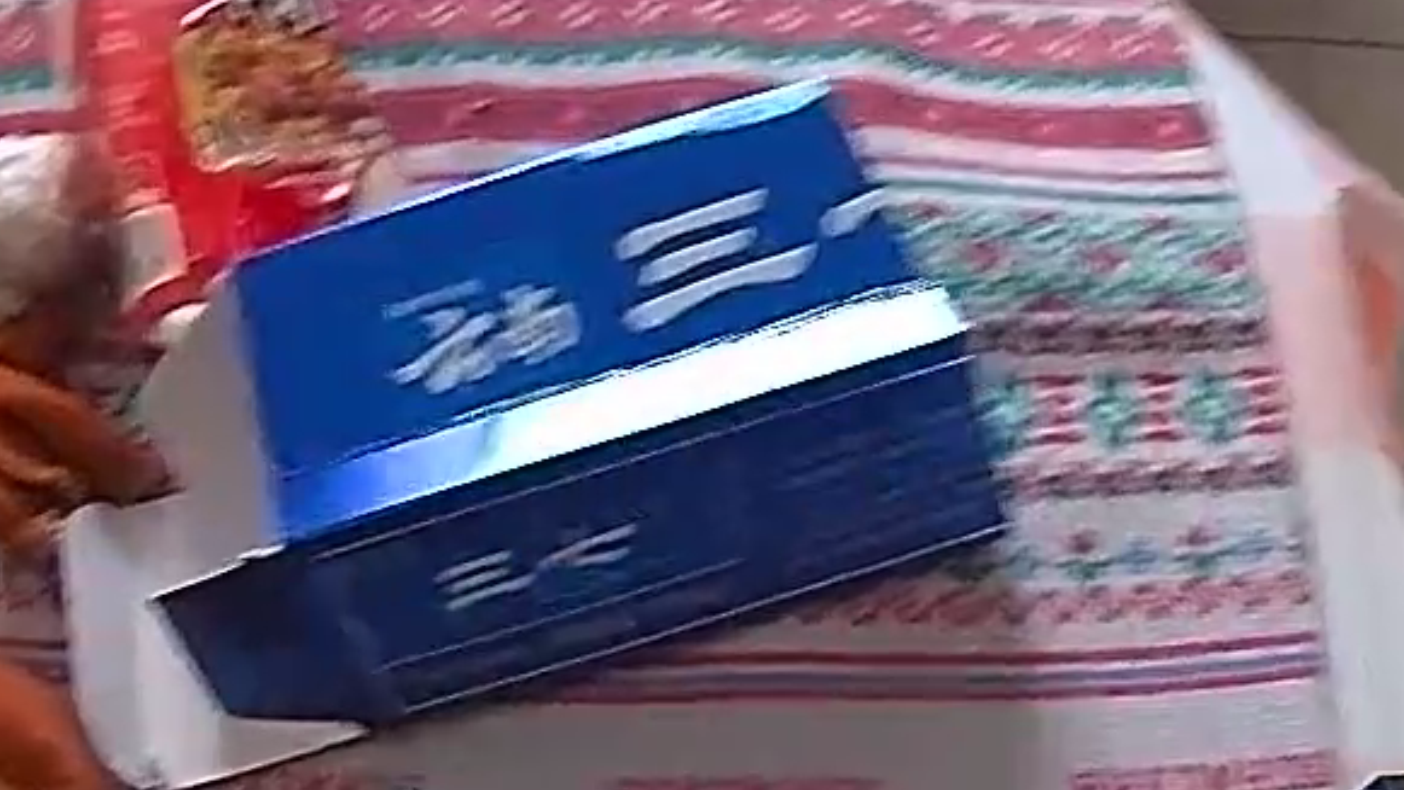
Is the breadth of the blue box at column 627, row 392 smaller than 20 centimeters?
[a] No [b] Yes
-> b
